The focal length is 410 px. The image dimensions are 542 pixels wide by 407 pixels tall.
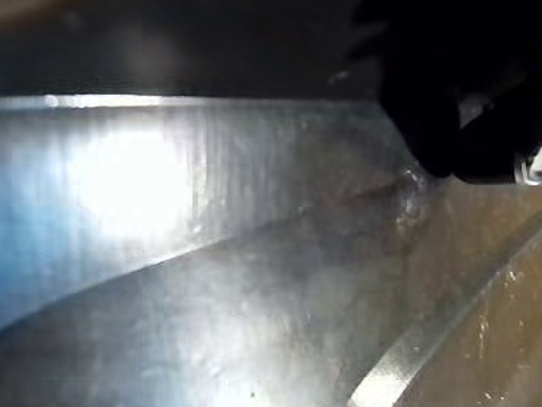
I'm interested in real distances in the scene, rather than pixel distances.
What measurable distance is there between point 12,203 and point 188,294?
2.4cm

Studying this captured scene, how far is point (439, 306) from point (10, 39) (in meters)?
0.08

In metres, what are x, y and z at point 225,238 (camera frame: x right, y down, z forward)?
(-0.008, 0.006, 0.076)

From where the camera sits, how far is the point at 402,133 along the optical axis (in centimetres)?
11.3

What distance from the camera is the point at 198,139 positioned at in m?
0.07

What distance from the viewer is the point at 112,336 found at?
0.05 m

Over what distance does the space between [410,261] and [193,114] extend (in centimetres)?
5.5

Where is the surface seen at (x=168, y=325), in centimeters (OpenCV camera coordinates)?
(-1.4, 1.7, 5.6)

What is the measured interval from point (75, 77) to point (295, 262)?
4.9 centimetres

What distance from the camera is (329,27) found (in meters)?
0.08

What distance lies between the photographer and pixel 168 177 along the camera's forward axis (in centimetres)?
6.6

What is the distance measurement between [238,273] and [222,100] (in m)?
0.03

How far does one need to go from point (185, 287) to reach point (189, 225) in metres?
0.01

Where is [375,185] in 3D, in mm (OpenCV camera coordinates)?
(27, -5, 105)

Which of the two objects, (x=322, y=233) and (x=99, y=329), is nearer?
(x=99, y=329)

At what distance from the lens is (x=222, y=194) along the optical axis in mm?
78

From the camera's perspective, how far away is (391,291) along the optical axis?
81 mm

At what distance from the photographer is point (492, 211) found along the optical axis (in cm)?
10.8

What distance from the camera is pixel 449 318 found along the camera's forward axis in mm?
84

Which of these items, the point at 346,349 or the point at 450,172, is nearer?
the point at 346,349

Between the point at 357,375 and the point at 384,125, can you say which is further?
the point at 384,125
